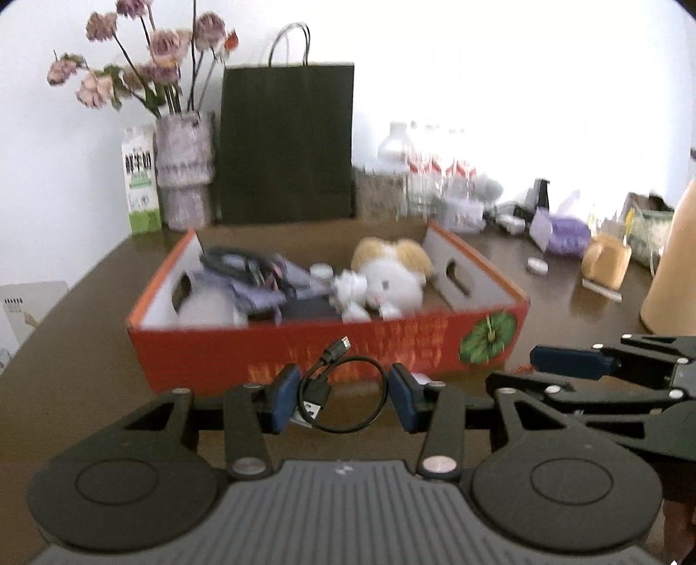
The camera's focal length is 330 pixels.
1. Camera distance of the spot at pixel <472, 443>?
approx. 21.2 centimetres
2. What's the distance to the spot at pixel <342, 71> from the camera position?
approx. 50.2 centimetres
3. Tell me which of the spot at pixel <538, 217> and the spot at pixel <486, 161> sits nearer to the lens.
the spot at pixel <538, 217>
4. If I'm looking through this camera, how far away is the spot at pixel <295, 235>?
approx. 42.3 centimetres
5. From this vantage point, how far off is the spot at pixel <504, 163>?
approx. 74.4 centimetres
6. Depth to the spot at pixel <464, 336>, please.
approx. 25.4 centimetres
